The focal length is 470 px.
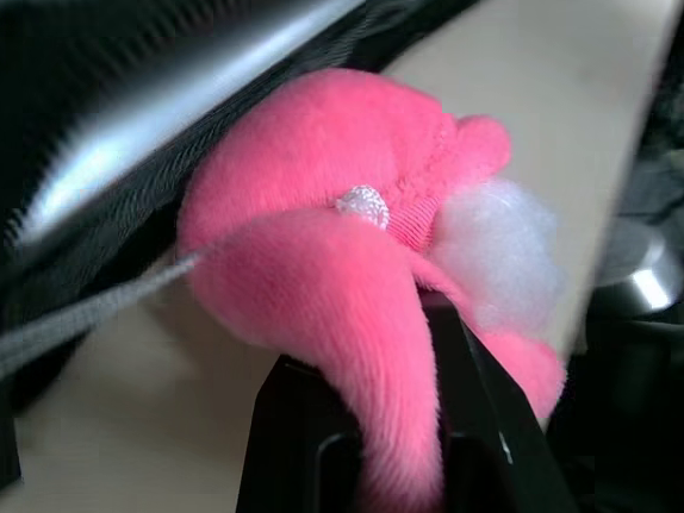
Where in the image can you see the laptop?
(174, 110)

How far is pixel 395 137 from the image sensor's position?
0.094 m

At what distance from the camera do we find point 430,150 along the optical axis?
4.01 inches

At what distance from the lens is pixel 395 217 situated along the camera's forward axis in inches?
3.73

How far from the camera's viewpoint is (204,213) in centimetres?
7.6

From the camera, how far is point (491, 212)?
10.4 cm

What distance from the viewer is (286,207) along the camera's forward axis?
0.077 m

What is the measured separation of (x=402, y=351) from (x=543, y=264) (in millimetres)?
65

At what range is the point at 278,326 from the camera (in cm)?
6.2

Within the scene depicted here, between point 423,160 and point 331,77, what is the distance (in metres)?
0.026

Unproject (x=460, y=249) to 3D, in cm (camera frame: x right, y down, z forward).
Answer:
(2.5, -0.2, 9.9)

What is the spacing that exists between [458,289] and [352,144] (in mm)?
34

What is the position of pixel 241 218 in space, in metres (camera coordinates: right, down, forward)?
(-0.016, -0.006, 0.074)

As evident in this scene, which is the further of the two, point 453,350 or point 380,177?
point 380,177

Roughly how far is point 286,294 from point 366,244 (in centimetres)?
1.2

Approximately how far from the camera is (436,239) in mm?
100

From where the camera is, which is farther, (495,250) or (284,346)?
(495,250)
